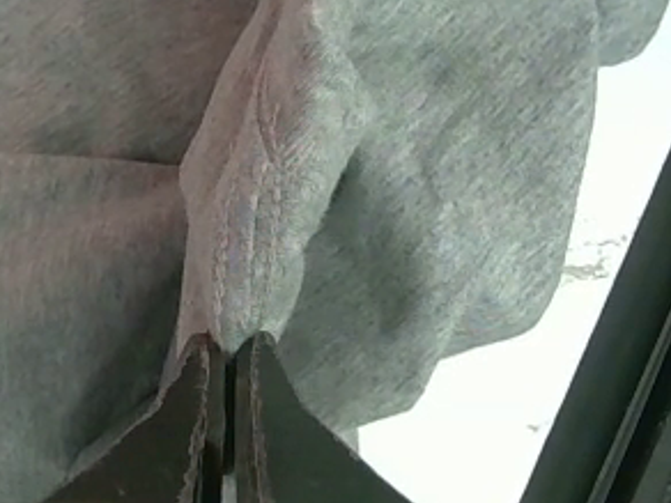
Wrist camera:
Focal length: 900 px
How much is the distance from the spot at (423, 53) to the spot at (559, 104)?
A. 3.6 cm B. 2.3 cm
A. 3.6 cm
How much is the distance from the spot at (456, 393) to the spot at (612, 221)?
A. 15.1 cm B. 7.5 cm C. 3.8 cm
B. 7.5 cm
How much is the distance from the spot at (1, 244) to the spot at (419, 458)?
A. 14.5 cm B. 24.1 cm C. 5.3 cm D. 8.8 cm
A. 14.5 cm
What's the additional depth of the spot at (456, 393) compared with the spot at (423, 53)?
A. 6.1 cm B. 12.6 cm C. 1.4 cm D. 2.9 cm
A. 6.1 cm
